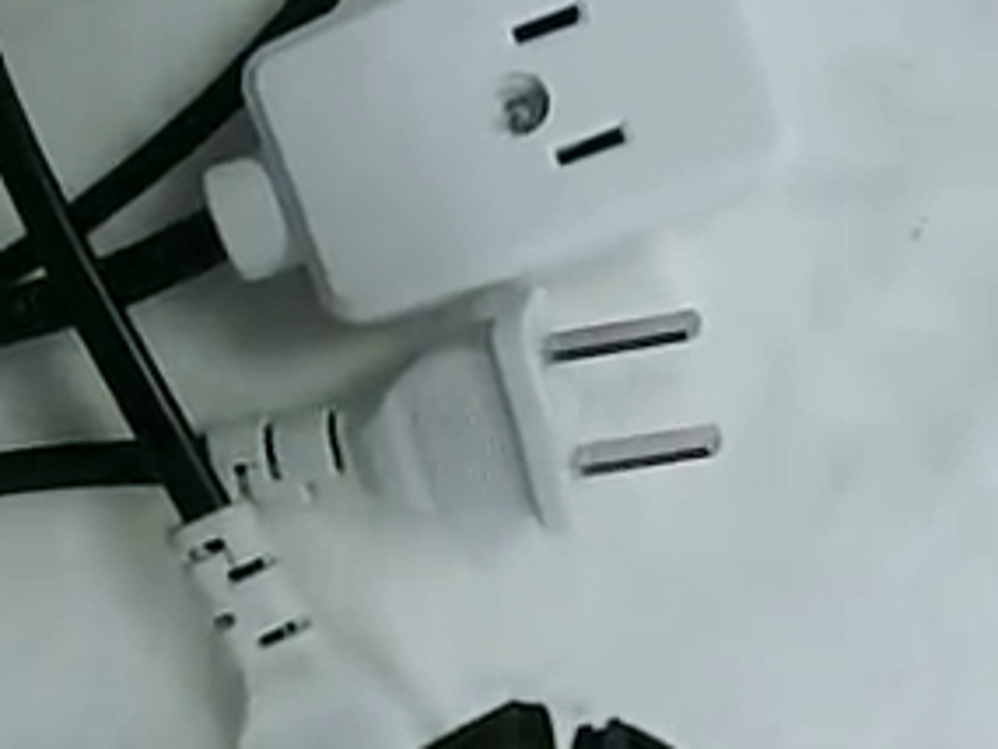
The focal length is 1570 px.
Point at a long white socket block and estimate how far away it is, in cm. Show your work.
Location: (502, 138)
Edge pixels: (221, 226), (751, 34)
Span in pixels = √((751 − 221)² + (226 − 34)²) = 564 px
Physical span ≈ 5.4 cm
Distance from the camera = focal length × physical span / span in pixels = 1570 × 5.4 / 564 = 15.0 cm
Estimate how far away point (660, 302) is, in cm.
17.3
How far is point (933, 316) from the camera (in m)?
0.176
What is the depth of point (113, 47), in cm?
16.5
